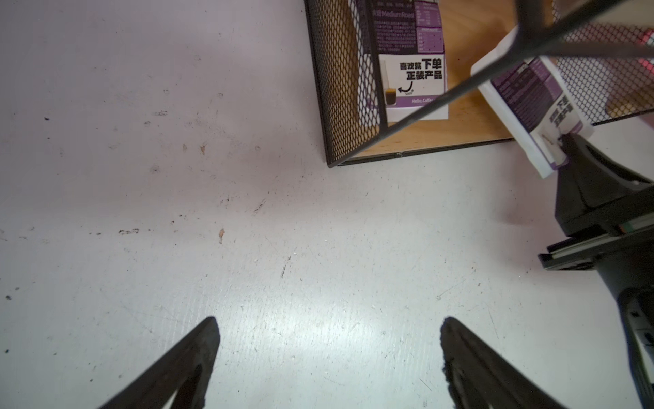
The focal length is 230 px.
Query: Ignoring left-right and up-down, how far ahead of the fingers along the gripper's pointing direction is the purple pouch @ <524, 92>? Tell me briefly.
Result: 0.167 m ahead.
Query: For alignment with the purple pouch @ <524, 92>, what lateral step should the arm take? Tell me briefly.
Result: Close to 0.181 m to the right.
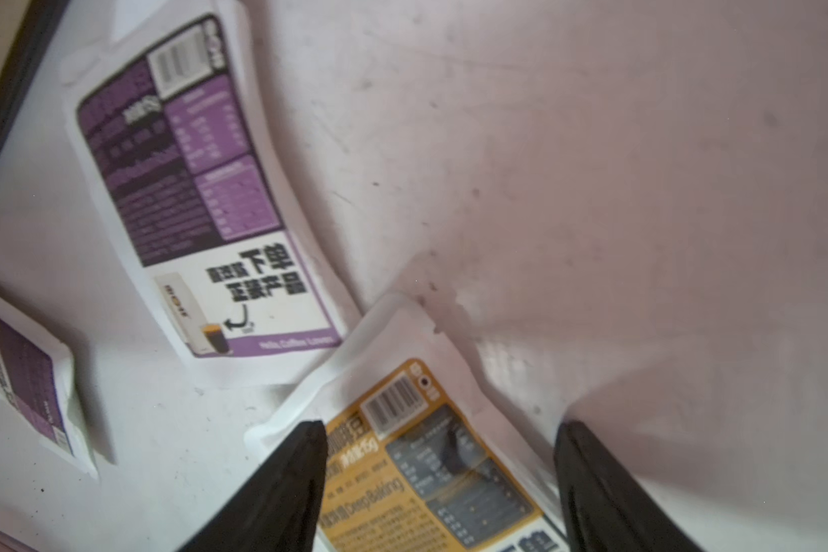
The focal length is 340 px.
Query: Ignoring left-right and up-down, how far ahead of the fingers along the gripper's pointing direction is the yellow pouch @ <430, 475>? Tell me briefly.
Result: 0.005 m ahead.
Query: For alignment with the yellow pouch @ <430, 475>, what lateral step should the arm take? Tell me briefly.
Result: Close to 0.007 m to the left.
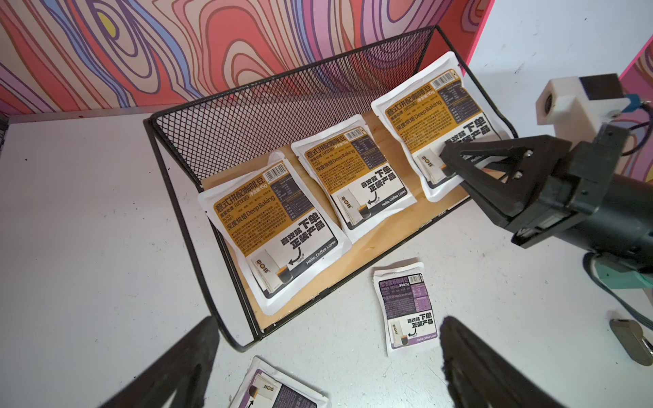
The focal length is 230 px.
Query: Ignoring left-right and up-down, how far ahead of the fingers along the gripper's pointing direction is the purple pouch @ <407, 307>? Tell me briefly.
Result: 0.195 m ahead.
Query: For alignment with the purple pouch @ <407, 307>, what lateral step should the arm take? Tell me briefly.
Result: Close to 0.130 m to the right.
